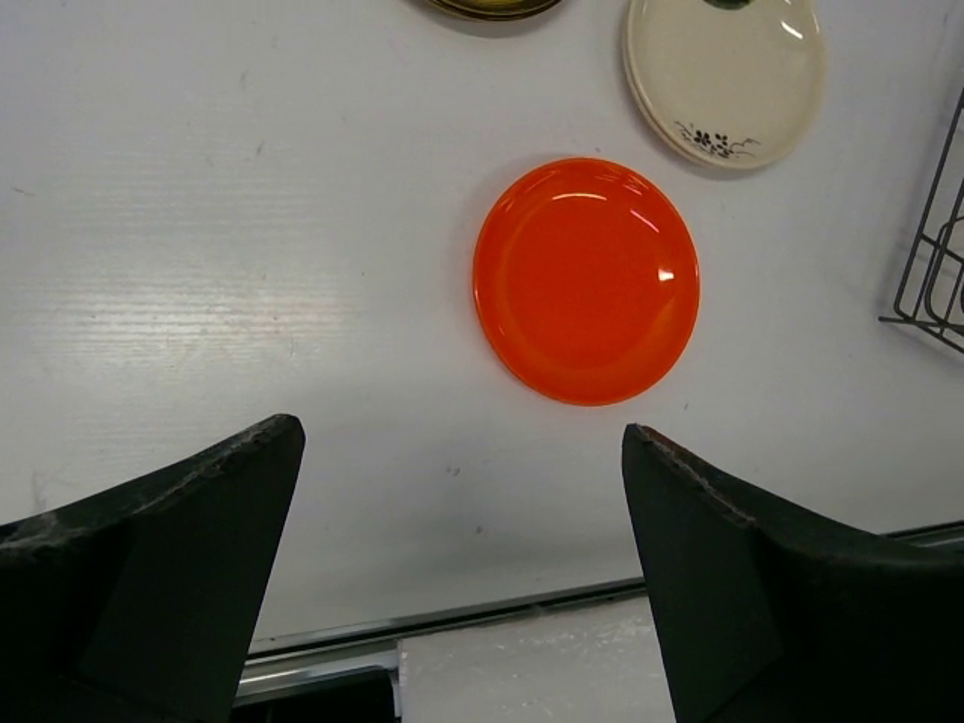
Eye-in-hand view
Input: How far would the fingers have to move in a straight line to touch the orange plate at (588, 270)? Give it in centimeters. Just the number.
Output: 24.3
Input: does the cream plate at (728, 82) fall within 55 centimeters of gripper tips
Reply YES or NO.
Output: YES.
